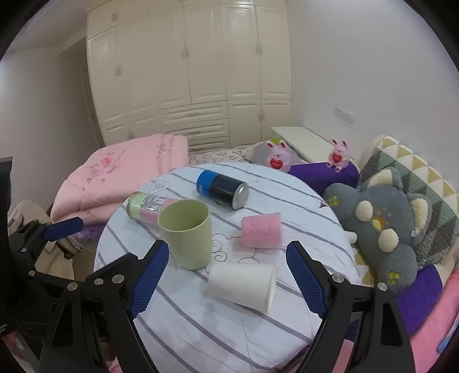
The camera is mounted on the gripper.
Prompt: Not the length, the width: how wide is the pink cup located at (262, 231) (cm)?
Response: 6.4

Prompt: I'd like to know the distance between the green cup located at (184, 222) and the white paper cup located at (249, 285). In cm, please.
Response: 15.5

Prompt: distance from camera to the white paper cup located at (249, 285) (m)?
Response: 0.195

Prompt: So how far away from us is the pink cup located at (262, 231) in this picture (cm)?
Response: 27.9

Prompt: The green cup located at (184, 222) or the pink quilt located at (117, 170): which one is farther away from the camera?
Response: pink quilt

